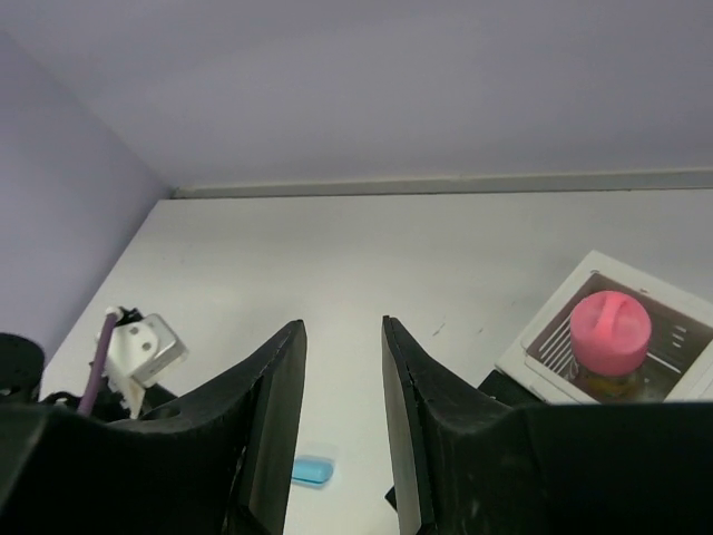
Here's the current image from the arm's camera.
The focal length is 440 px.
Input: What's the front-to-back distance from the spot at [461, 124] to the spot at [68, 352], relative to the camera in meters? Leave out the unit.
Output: 0.194
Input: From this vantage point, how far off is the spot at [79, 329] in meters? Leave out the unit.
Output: 0.746
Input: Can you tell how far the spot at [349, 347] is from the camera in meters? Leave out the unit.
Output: 0.504
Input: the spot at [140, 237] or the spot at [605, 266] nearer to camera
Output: spot at [605, 266]
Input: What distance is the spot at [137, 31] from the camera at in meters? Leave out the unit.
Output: 0.584
